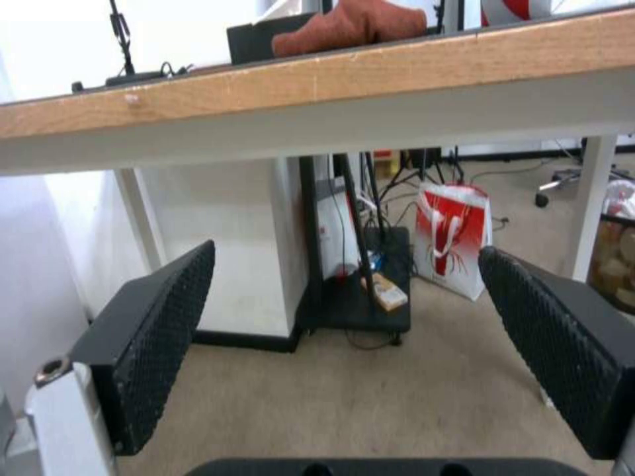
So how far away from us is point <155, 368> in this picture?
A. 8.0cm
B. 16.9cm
A
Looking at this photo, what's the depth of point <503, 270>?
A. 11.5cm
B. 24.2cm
A
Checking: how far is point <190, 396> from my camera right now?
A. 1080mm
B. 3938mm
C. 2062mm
A
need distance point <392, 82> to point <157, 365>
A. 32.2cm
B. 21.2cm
B
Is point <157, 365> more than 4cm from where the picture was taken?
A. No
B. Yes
B
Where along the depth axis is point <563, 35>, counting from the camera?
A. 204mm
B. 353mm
A
